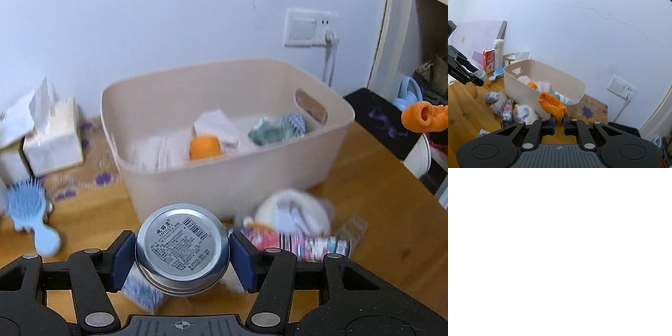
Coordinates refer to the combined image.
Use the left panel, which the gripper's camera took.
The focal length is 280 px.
Determine whether the round silver metal tin seen at <182, 248> is wider than 10 centimetres. Return JSON.
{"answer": false}

Camera distance of the cluttered round wooden table seen at <384, 210>, in cm? Round it. Return JSON.
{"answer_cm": 33}

Please tell me the depth of the round silver metal tin seen at <182, 248> as seen from the camera. Report lengths in cm. Round it. Return JSON.
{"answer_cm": 12}

